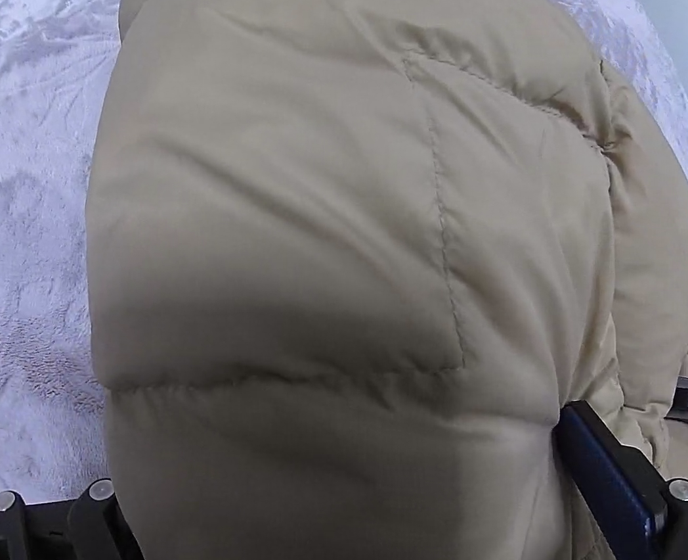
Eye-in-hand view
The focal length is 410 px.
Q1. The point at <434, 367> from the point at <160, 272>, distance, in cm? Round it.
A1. It's about 5cm.

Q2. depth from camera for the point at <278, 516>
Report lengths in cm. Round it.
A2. About 6cm from the camera.

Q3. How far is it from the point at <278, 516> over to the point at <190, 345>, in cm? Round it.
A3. Somewhere around 3cm.

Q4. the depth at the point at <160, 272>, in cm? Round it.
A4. Maybe 6cm.

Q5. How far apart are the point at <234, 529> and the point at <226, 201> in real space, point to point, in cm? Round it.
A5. I get 6cm.

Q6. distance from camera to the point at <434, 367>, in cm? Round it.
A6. Its depth is about 7cm.

